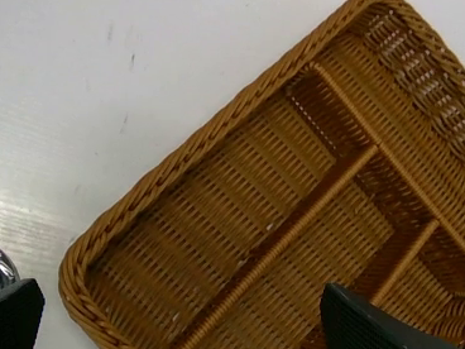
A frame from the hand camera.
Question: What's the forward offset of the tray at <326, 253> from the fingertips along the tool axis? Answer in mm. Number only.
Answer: 177

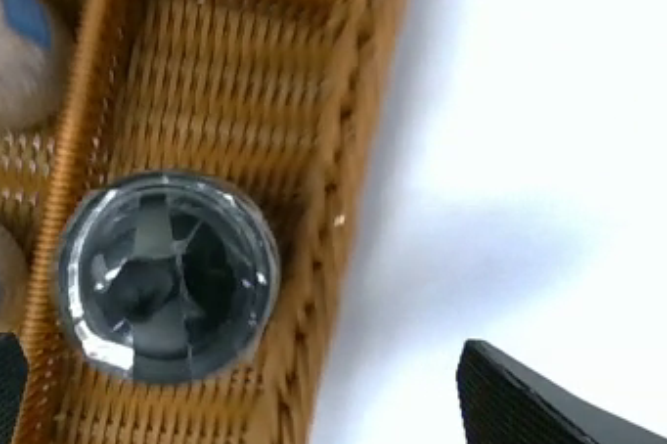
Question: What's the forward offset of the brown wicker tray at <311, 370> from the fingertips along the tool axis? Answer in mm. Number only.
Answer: 59

